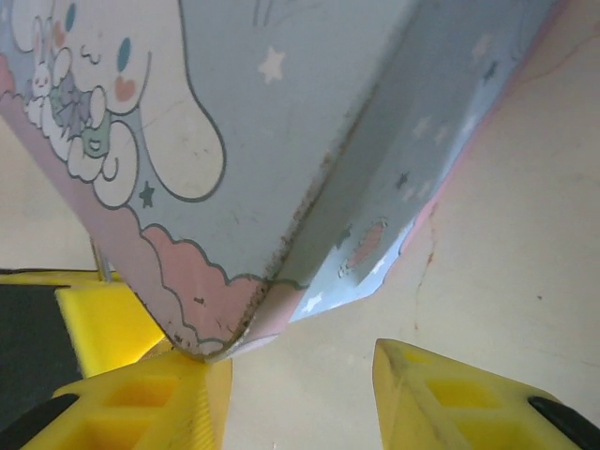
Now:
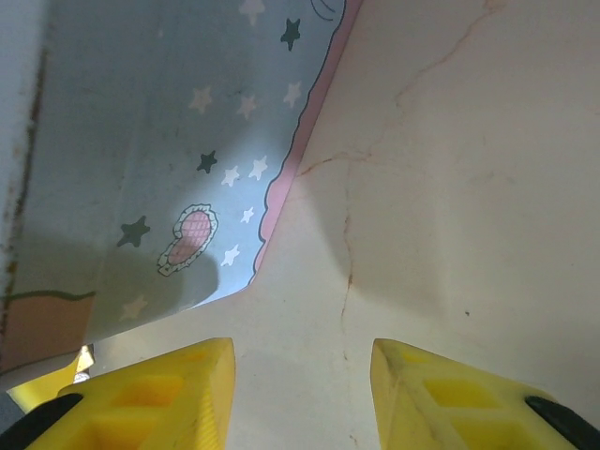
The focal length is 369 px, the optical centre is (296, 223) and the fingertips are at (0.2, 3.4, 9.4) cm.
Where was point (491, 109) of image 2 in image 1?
[586, 119]
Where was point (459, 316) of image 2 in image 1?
[532, 300]
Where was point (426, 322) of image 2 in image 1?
[498, 303]
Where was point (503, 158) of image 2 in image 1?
[593, 164]
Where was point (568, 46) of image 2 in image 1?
out of view
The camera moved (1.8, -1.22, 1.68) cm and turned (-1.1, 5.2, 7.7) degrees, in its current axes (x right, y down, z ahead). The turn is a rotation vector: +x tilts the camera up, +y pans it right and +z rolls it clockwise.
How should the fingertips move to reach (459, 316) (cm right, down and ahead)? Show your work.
Match in image 1: (532, 300)
Lens distortion: small
Corrected for the turn = (532, 300) rotated by (1.1, -5.2, -7.7) degrees = (494, 261)
Shift in y = 261 - 316 = -55 px
Pixels from centre = 261 - 223 = 38 px
Depth = (focal length * move down - pixels from centre * move ahead) / shift = (369 * (-1.22) - 38 * 1.68) / (-55) = (-450.18 - 63.84) / (-55) = -514.02 / (-55) = 9.3 cm
Right of the camera = (x - centre x) * depth / focal length = (459 - 296) * 9.3 / 369 = 4.1 cm
Down from the camera = (y - centre y) * depth / focal length = (316 - 223) * 9.3 / 369 = 2.3 cm
From the fingertips = (right, down, depth) - fingertips = (4.1, 2.3, 9.3) - (0.2, 3.4, 9.4) = (3.9, -1.1, -0.1) cm
Between the fingers? maybe
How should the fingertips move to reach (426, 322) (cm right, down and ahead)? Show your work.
Match in image 1: (498, 303)
Lens distortion: small
Corrected for the turn = (498, 303) rotated by (1.1, -5.2, -7.7) degrees = (464, 268)
Shift in y = 268 - 322 = -54 px
Pixels from centre = 268 - 223 = 45 px
Depth = (focal length * move down - pixels from centre * move ahead) / shift = (369 * (-1.22) - 45 * 1.68) / (-54) = (-450.18 - 75.6) / (-54) = -525.78 / (-54) = 9.7 cm
Right of the camera = (x - centre x) * depth / focal length = (426 - 296) * 9.7 / 369 = 3.4 cm
Down from the camera = (y - centre y) * depth / focal length = (322 - 223) * 9.7 / 369 = 2.6 cm
From the fingertips = (right, down, depth) - fingertips = (3.4, 2.6, 9.7) - (0.2, 3.4, 9.4) = (3.2, -0.8, 0.3) cm
Between the fingers? maybe
